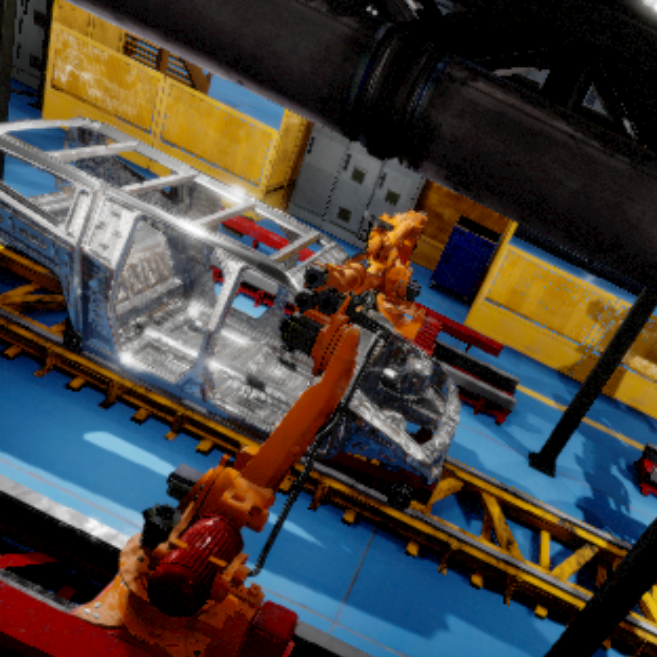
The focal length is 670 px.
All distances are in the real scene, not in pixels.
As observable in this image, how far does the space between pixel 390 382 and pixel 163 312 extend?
246cm

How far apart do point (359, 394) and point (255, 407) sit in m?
1.35

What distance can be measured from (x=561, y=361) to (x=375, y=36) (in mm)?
9143

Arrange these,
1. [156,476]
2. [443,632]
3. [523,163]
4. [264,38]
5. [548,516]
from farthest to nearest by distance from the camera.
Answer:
1. [548,516]
2. [156,476]
3. [443,632]
4. [264,38]
5. [523,163]

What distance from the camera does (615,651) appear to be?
18.0 feet

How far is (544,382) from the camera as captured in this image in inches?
417

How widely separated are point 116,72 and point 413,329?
269 inches

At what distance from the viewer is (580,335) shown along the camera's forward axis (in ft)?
36.1

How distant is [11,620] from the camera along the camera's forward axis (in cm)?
342

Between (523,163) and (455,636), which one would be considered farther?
(455,636)

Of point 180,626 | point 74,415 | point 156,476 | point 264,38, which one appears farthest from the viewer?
point 74,415

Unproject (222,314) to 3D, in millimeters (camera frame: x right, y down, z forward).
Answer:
(-823, -59, 5617)

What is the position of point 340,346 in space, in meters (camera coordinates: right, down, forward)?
(0.08, 0.13, 4.08)

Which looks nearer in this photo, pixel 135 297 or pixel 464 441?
pixel 135 297

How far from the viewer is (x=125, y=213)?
570 centimetres

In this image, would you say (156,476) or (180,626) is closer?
(180,626)

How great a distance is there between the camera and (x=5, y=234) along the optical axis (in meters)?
5.94

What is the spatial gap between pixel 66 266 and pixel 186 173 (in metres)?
1.54

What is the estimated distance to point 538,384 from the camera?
1041 cm

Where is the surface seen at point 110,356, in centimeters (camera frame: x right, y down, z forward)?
(-183, 30, 600)

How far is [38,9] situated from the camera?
13695mm

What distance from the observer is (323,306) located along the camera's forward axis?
4217 mm

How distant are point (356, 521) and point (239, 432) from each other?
1.35 metres
